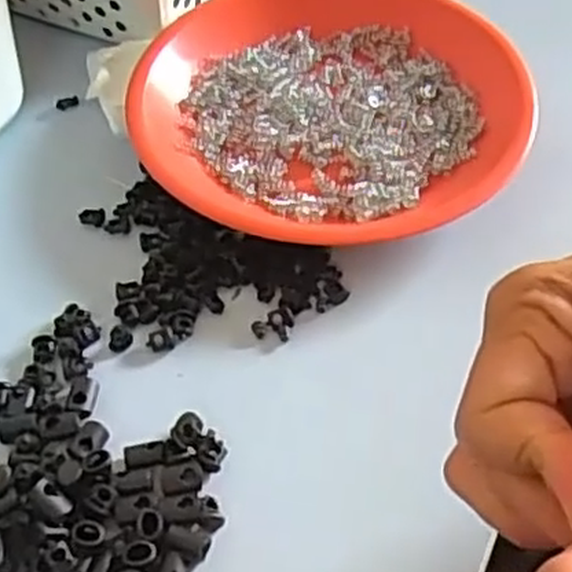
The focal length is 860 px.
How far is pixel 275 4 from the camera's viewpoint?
1.548 feet

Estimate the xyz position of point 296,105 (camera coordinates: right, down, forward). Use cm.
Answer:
(0.5, -9.3, 43.6)

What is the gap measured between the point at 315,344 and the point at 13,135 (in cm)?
20.0

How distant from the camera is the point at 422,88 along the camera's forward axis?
0.443 meters

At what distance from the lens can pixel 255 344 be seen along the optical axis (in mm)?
362

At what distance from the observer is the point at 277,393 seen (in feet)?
1.141

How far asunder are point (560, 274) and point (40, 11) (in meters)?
0.357

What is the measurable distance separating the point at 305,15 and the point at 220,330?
0.205 m

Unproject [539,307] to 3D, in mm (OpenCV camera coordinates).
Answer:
(72, 5, 246)

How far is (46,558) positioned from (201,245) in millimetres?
148

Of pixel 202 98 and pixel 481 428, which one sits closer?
pixel 481 428

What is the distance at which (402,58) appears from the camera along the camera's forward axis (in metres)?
0.459

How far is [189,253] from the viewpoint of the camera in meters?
0.382

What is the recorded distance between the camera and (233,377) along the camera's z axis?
352 mm

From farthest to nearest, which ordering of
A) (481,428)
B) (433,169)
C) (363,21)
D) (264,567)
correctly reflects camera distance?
(363,21)
(433,169)
(264,567)
(481,428)

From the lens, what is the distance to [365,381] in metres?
0.354

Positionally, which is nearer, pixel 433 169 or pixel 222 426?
pixel 222 426

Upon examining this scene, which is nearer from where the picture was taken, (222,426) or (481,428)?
(481,428)

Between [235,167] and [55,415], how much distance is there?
14.9 cm

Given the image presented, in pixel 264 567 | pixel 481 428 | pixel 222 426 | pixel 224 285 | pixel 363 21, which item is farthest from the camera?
pixel 363 21

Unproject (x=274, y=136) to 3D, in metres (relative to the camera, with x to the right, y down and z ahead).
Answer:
(-0.006, -0.075, 0.425)

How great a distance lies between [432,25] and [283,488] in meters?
0.266

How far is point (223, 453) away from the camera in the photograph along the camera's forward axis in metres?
0.329
